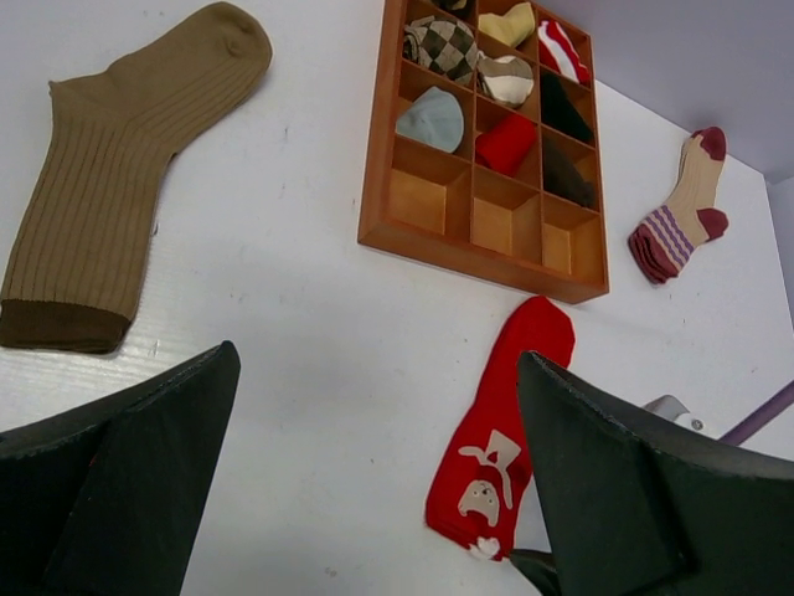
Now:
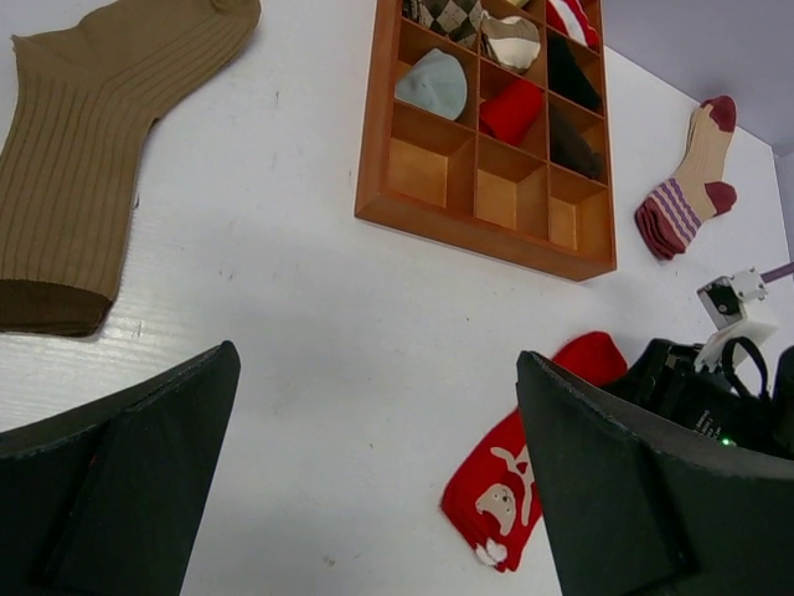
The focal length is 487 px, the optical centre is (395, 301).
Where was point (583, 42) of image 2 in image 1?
[575, 79]
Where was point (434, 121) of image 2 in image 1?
[433, 153]
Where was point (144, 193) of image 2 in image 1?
[162, 221]
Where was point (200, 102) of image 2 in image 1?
[215, 137]
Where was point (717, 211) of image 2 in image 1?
[710, 237]
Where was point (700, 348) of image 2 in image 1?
moved
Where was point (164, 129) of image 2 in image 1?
[181, 163]
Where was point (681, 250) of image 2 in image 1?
[674, 274]
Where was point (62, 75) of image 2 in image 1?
[92, 115]
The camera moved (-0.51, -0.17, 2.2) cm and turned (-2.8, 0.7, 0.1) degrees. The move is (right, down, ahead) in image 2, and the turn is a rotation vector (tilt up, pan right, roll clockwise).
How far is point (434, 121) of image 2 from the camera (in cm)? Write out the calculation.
Match in image 1: (433, 153)
Lens distortion: small
With the camera's turn undone = (433, 153) rotated by (2.8, -0.7, -0.1) degrees = (427, 127)
Shift in x = 427 - 434 = -7 px, too small to triangulate
Depth ~ 41.7 cm
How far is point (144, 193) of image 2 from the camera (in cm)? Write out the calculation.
Match in image 1: (162, 221)
Lens distortion: small
With the camera's turn undone = (162, 221) rotated by (2.8, -0.7, -0.1) degrees = (152, 196)
Shift in x = 152 - 144 = 8 px, too small to triangulate
Depth ~ 33.4 cm
